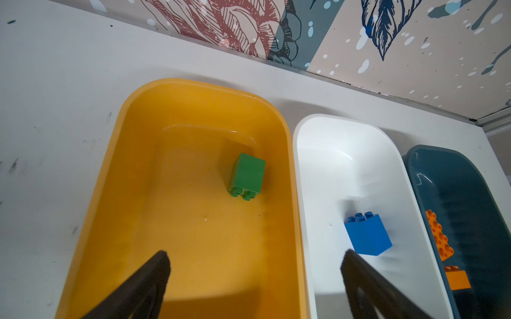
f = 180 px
> If the blue brick located at x=370, y=238 is towed to the left on screen, is it being pulled toward the green lego located at x=245, y=183?
yes
> To put the green lego located at x=245, y=183 on the opposite side of the blue brick located at x=370, y=238 in the camera's view, should it be moved left or right?
right
> Which image direction, left or right, takes a centred tool away from the yellow tub located at x=162, y=203?
right
> If a hook dragged the white tub located at x=352, y=177 horizontally until it lined up with the picture's centre, would it move left or right?
left
> Which of the blue brick located at x=370, y=238 or the green lego located at x=245, y=183 survives longer if the picture is cropped upward from its bottom?
the green lego
